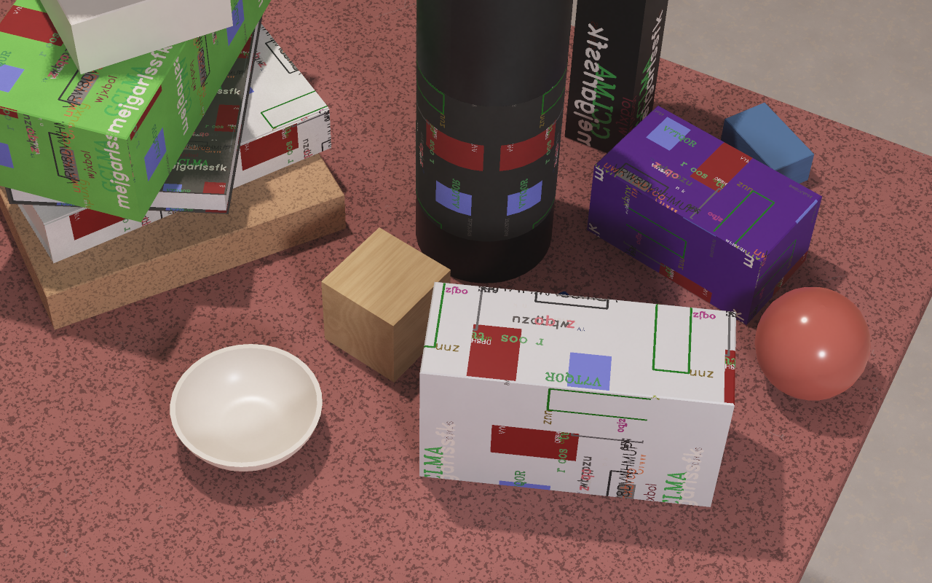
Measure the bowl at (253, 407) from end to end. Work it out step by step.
True size ≈ 8.6 cm
Opposite edges: (170, 407), (321, 407)
Apparent size = 321 - 170 = 151 px
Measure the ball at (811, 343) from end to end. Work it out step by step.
True size ≈ 6.6 cm
Opposite edges: (755, 343), (870, 343)
Apparent size = 870 - 755 = 115 px
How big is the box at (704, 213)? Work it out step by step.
True size ≈ 14.1 cm
Opposite edges: (606, 154), (797, 268)
Apparent size = sqrt((797 - 606)^2 + (268 - 154)^2) = 222 px
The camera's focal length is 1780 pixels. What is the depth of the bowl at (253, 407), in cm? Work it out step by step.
Distance = focal length * true size / apparent size = 1780 * 8.6 / 151 = 101.4 cm
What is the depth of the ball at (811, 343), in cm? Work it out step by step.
Distance = focal length * true size / apparent size = 1780 * 6.6 / 115 = 102.2 cm
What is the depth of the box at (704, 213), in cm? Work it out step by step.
Distance = focal length * true size / apparent size = 1780 * 14.1 / 222 = 113.1 cm
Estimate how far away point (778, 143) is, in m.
1.169
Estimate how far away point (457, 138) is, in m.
1.027
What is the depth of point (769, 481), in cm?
103.0
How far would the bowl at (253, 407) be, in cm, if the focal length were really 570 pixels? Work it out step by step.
Distance = focal length * true size / apparent size = 570 * 8.6 / 151 = 32.5 cm
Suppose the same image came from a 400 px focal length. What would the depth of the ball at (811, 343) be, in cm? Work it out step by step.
Distance = focal length * true size / apparent size = 400 * 6.6 / 115 = 23.0 cm
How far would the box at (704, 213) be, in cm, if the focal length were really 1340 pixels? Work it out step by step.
Distance = focal length * true size / apparent size = 1340 * 14.1 / 222 = 85.1 cm
